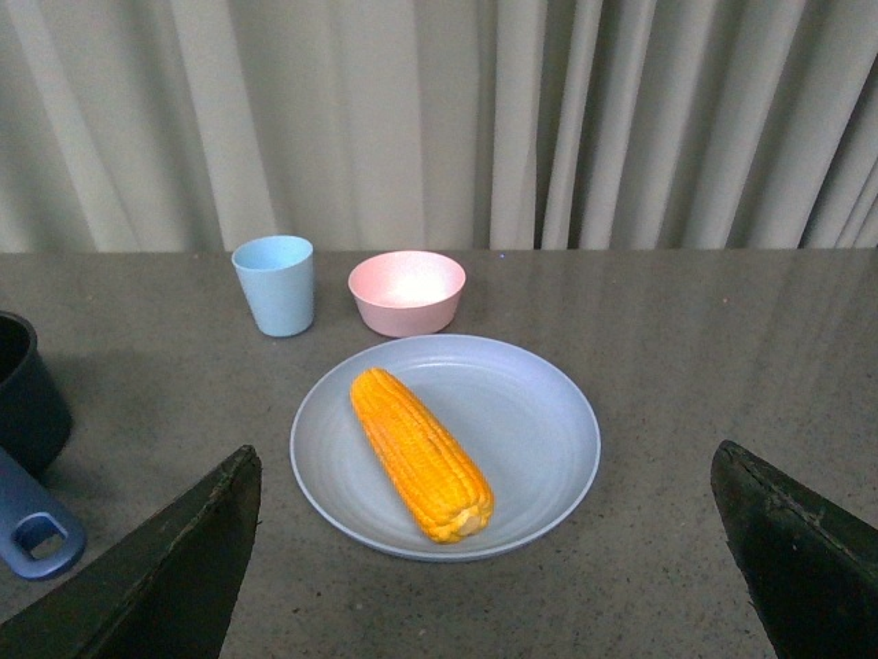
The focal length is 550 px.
In image space, the end effector points at the corn @ [441, 483] after moving down.
The gripper's remaining advance to be level with the corn @ [441, 483] is 170 millimetres.
I need to move sideways to line up with the corn @ [441, 483], and the move is 8 millimetres left.
